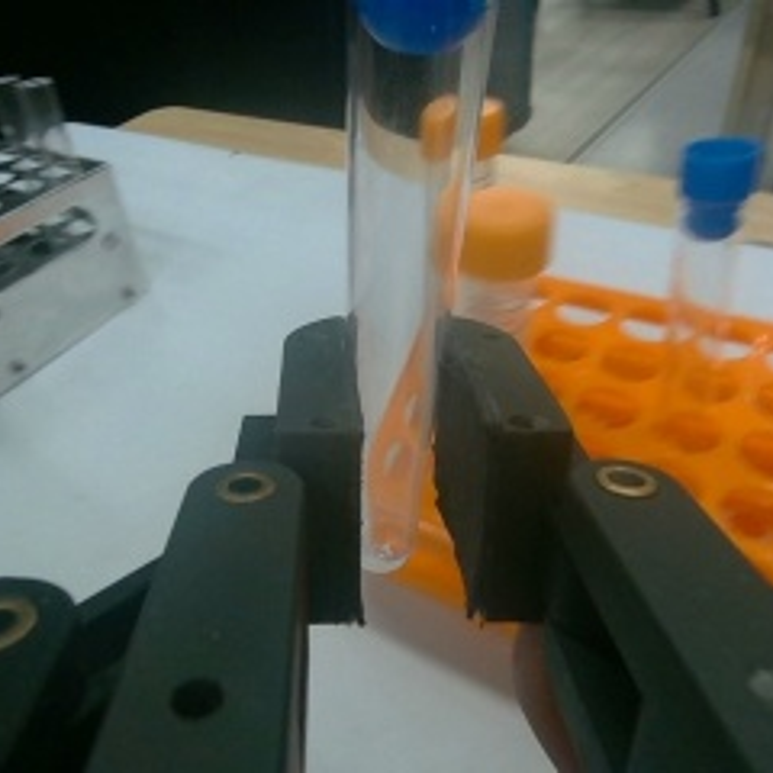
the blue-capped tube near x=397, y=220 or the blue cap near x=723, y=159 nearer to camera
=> That's the blue-capped tube.
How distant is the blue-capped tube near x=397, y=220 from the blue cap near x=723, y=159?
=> That's roughly 11.8 cm.
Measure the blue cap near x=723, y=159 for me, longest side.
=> Looks like 2.1 cm.
